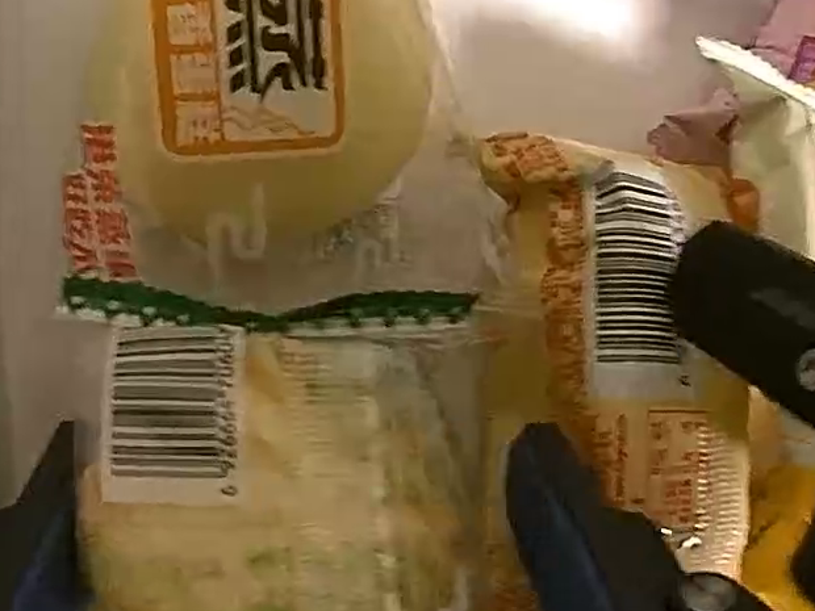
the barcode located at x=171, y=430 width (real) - 1.7 cm
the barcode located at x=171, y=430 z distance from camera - 10.1 cm
